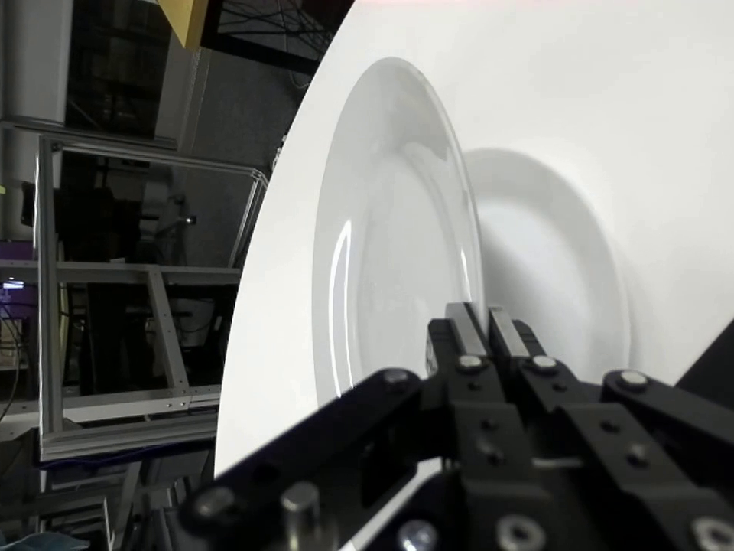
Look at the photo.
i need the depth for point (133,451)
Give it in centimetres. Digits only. 219.8
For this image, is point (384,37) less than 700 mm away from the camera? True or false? true
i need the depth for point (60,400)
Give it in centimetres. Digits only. 117.9
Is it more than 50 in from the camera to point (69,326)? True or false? true
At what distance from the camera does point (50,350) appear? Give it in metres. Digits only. 1.259
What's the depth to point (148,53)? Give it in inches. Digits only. 142.1
